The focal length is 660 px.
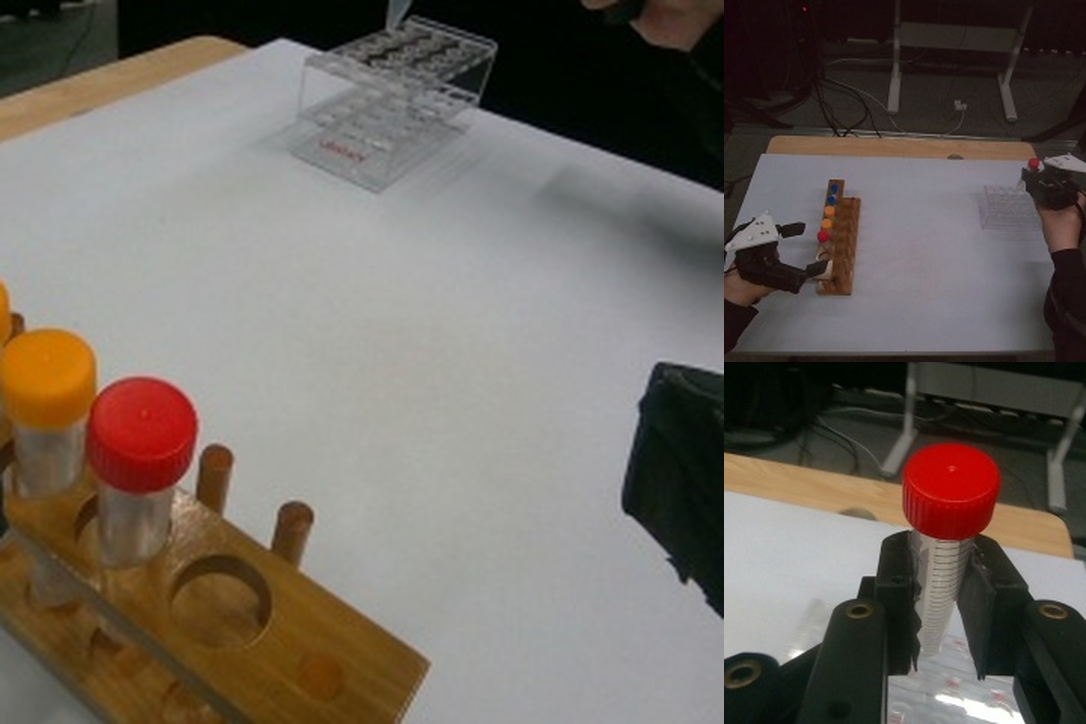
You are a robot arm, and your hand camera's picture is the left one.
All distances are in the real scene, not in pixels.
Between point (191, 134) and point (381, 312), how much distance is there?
23.2 cm

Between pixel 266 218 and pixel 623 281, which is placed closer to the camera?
pixel 266 218

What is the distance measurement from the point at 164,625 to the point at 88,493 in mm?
40

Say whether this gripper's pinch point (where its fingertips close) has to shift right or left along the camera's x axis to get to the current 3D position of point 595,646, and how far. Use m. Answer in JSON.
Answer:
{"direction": "right", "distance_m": 0.094}

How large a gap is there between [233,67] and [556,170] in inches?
11.96

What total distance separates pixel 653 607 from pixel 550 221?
0.293 m

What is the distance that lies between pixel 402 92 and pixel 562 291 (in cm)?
16.5

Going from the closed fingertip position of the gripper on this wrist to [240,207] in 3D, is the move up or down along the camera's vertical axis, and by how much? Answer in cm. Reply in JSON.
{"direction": "up", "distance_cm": 11.1}

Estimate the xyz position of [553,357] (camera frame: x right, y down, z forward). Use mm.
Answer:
(102, -2, 380)

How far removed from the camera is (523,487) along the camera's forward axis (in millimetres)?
306

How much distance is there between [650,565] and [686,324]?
19.2 cm

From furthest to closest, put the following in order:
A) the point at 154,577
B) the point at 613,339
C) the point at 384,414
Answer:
the point at 613,339
the point at 384,414
the point at 154,577

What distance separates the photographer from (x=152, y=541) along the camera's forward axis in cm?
14.2

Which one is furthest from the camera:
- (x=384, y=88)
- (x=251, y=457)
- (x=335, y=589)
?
(x=384, y=88)

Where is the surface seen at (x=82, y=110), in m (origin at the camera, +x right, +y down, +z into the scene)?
(-0.236, -0.215, 0.524)

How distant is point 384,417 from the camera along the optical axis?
31.8 centimetres

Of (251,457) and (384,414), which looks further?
(384,414)

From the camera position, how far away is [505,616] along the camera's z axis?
0.844 feet

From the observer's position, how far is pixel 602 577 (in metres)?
0.281

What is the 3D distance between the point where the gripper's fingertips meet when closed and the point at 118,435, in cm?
3.6

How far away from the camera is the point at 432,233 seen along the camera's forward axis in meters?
0.451

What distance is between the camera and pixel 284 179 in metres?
0.467

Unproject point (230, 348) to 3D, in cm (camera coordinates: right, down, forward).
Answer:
(-6.7, -0.7, 32.8)

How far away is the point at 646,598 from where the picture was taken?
0.913ft

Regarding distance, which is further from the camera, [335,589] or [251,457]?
[251,457]

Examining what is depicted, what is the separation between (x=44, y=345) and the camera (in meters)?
0.133

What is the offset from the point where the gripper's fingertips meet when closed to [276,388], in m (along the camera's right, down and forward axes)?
(-0.032, 0.005, 0.202)
